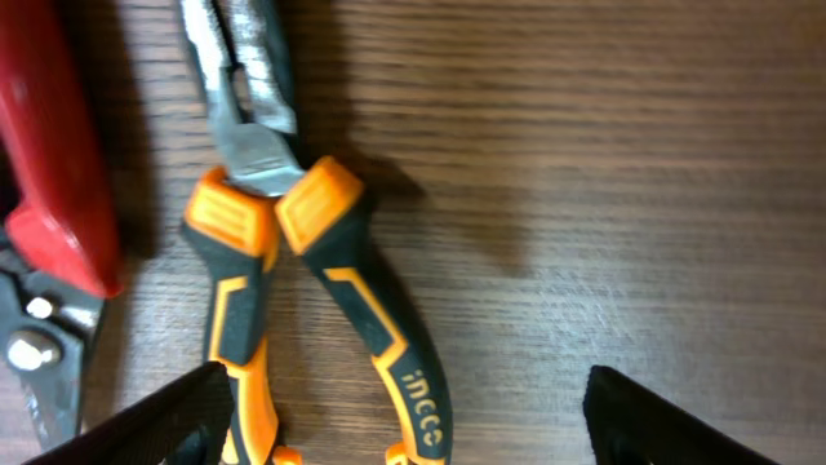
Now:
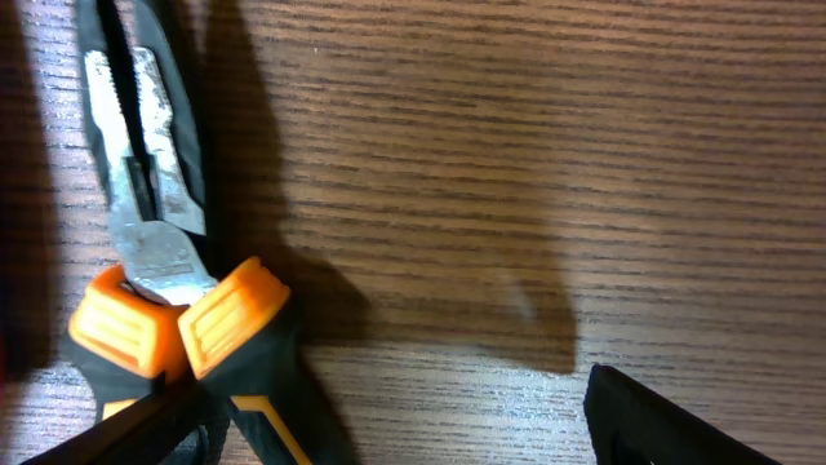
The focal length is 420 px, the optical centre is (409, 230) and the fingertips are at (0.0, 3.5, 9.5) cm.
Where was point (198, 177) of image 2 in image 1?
[287, 82]
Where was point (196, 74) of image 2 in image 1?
out of view
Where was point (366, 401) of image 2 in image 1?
[419, 282]
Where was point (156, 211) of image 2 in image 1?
[248, 114]
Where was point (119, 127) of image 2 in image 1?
[210, 37]
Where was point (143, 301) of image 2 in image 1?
[243, 194]
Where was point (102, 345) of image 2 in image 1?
[215, 231]
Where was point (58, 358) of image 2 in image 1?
[161, 251]
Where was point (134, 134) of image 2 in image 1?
[228, 46]
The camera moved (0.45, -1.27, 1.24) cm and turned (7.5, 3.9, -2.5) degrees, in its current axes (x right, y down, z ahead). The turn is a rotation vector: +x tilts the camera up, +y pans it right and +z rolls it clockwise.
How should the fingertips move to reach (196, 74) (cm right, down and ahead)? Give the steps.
In image 1: out of view, so can't triangulate
Depth by eye ≈ 8.3 cm
Right of the camera = (x - centre x) · depth / focal length = (196 - 409) · 8.3 / 420 = -4.2 cm
Down from the camera = (y - centre y) · depth / focal length = (74 - 230) · 8.3 / 420 = -3.1 cm
Offset = (right, down, depth) - fingertips = (-4.2, -3.1, 8.3) - (0.0, 3.5, 9.5) = (-4.2, -6.6, -1.2) cm
Between the fingers? no
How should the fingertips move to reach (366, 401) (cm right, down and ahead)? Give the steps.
In image 1: (419, 282)
Lens distortion: small
Without the rotation = (419, 282) rotated by (-7.5, -3.9, 2.5) degrees = (387, 339)
Shift in y = 339 - 401 = -62 px
Pixels from centre = 339 - 230 = 109 px
Depth = (focal length · move down - pixels from centre · move ahead) / shift = (420 · (-1.27) - 109 · 1.24) / (-62) = (-533.4 - 135.16) / (-62) = -668.56 / (-62) = 10.8 cm
Right of the camera = (x - centre x) · depth / focal length = (366 - 409) · 10.8 / 420 = -1.1 cm
Down from the camera = (y - centre y) · depth / focal length = (401 - 230) · 10.8 / 420 = 4.4 cm
Offset = (right, down, depth) - fingertips = (-1.1, 4.4, 10.8) - (0.0, 3.5, 9.5) = (-1.1, 0.9, 1.3) cm
Between the fingers? maybe
